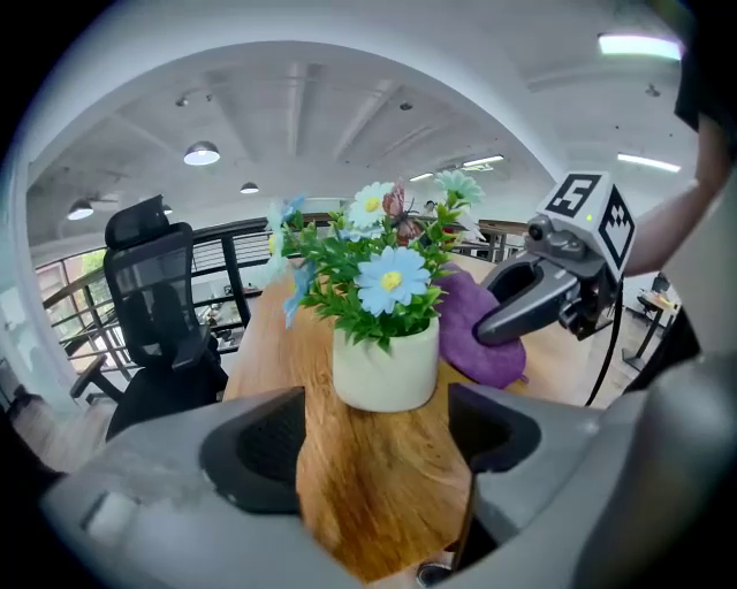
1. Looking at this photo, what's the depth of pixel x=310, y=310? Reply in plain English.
I'd estimate 0.333 m.
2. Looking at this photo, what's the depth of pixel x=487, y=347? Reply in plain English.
I'd estimate 0.147 m.
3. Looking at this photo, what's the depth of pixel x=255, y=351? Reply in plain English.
I'd estimate 0.213 m.
